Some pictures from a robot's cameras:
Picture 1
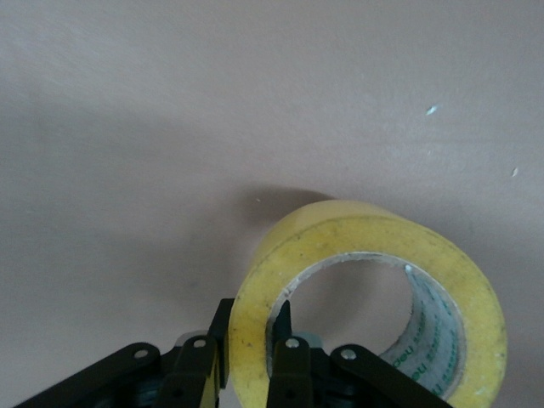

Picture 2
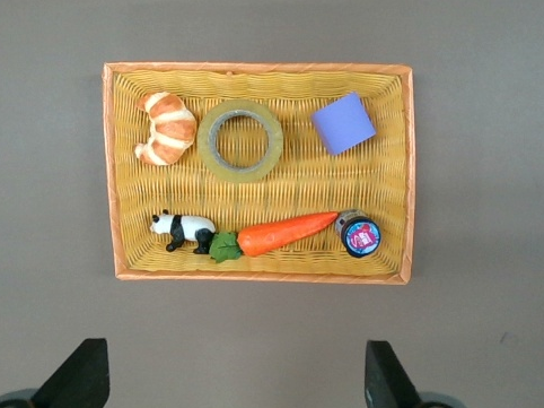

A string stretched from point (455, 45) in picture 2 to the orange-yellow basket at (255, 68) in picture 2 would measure 11 inches.
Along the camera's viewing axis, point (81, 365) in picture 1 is 9 inches out.
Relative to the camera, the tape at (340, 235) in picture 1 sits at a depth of 5 inches.
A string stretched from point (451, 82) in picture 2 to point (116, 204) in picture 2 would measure 19 inches.
